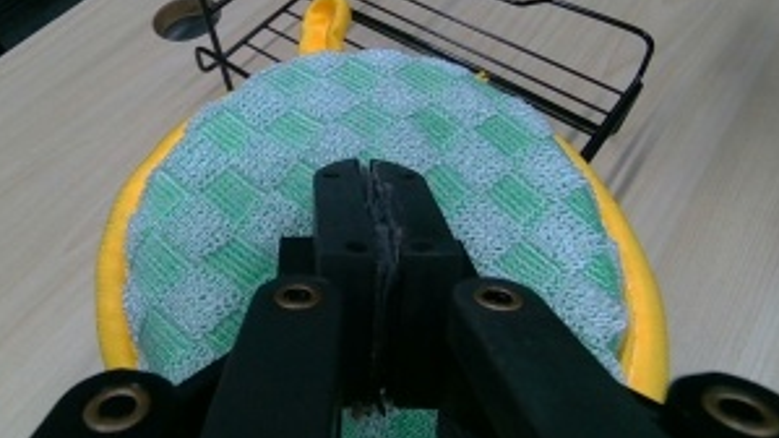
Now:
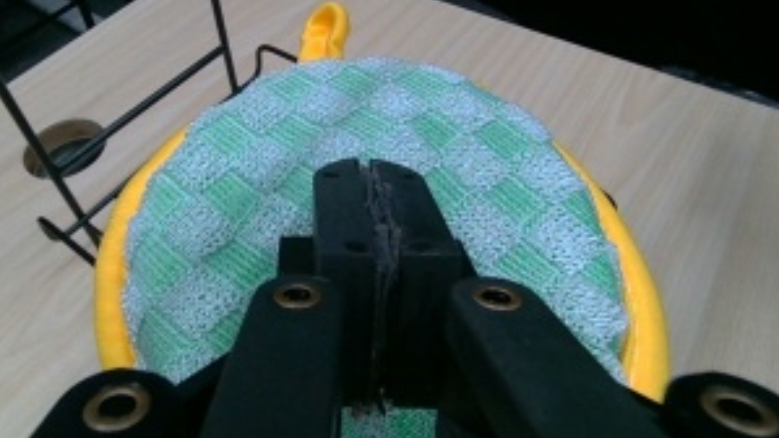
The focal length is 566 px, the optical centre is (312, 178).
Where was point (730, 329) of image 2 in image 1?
[740, 155]
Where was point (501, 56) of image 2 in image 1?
out of view
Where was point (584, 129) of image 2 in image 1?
[632, 8]
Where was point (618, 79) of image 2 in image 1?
out of view
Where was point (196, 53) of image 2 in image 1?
out of view
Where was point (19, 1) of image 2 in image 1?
out of view
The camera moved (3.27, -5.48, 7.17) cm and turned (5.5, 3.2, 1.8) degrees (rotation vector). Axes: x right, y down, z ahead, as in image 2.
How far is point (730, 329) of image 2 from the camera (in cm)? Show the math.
Match in image 1: (740, 155)
Lens distortion: small
Without the rotation = (740, 155) rotated by (-5.5, -3.2, -1.8) degrees = (692, 197)
Disparity in y = 197 - 329 = -132 px
Pixels from centre = 197 - 178 = 19 px
Depth = (focal length · move down - pixels from centre · move ahead) / disparity = (566 · (-5.48) - 19 · 7.17) / (-132) = (-3101.68 - 136.23) / (-132) = -3237.91 / (-132) = 24.5 cm
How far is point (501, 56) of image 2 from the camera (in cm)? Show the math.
Match in image 1: out of view, so can't triangulate
Depth ≈ 37.2 cm
